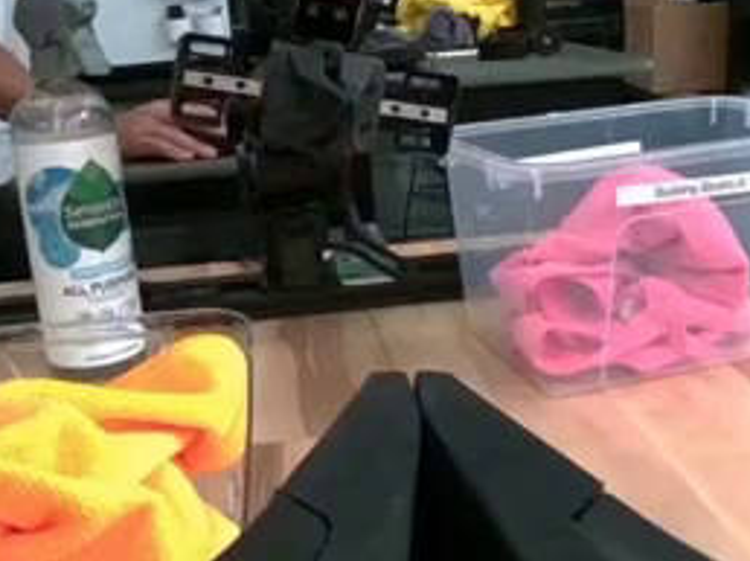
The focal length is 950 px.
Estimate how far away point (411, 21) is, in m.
1.540
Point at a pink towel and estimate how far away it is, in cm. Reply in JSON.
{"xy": [626, 292], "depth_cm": 54.9}
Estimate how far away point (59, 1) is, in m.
0.612
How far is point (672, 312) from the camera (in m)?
0.562
